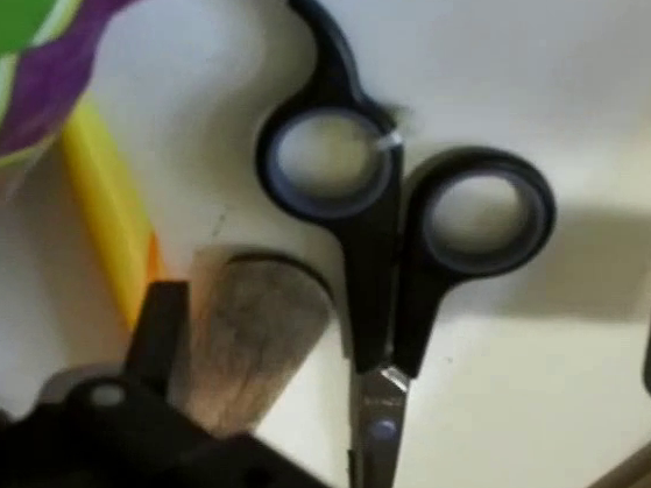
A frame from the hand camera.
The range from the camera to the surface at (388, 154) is 17 centimeters.
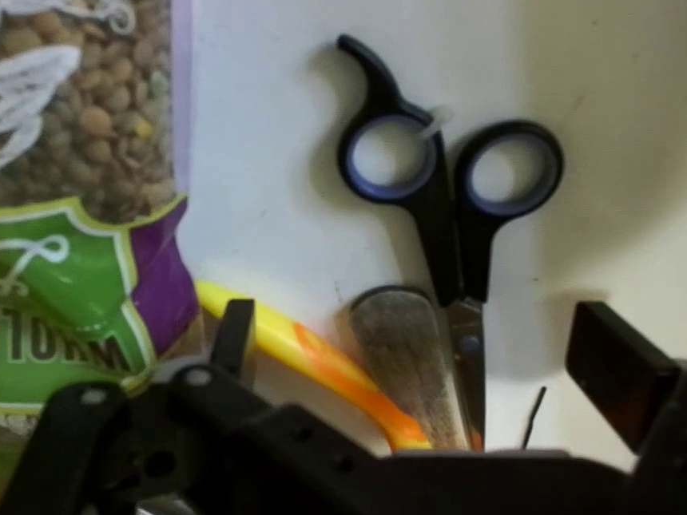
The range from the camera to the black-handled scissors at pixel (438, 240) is 17 centimeters.
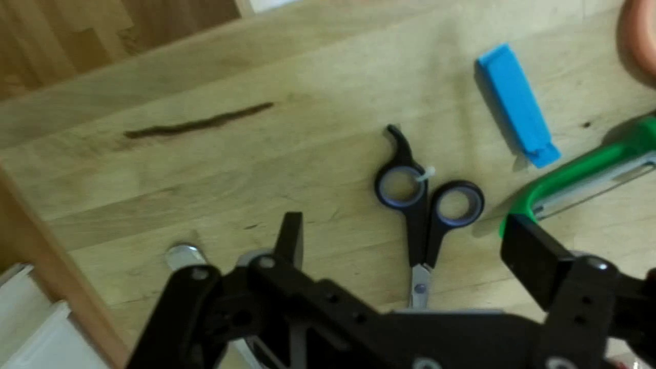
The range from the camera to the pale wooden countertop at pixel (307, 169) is 21 centimeters.
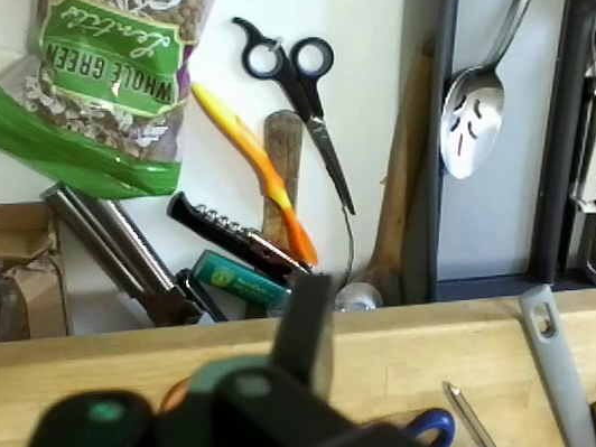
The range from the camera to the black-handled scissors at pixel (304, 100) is 58 centimeters.
